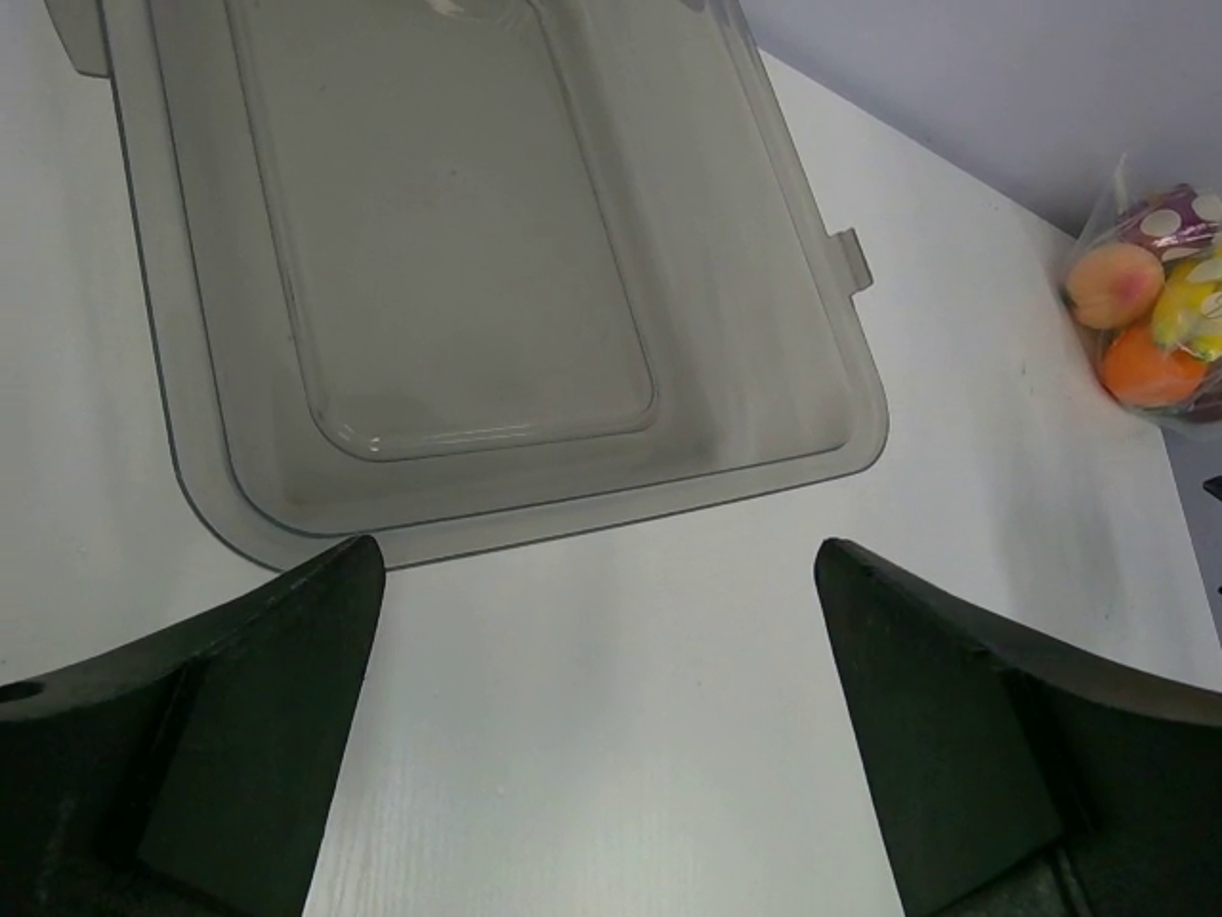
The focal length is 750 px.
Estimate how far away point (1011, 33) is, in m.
0.575
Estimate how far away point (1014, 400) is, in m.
0.606
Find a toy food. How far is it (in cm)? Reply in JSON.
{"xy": [1114, 285], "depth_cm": 66.1}
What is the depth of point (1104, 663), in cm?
8.7
